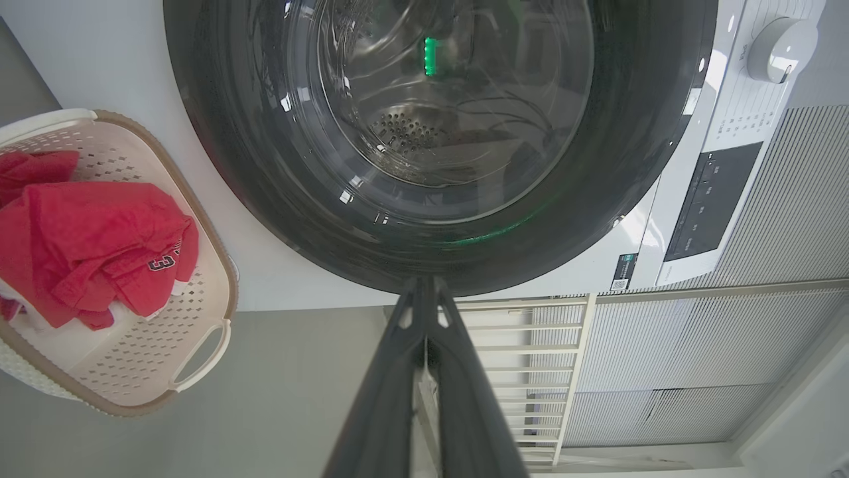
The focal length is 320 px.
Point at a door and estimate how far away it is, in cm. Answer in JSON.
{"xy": [265, 166], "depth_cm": 33.4}
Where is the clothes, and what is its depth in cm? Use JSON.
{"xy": [87, 232], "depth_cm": 29.2}
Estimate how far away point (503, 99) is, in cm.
34.6
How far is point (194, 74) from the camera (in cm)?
28.9
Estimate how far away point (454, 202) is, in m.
0.40
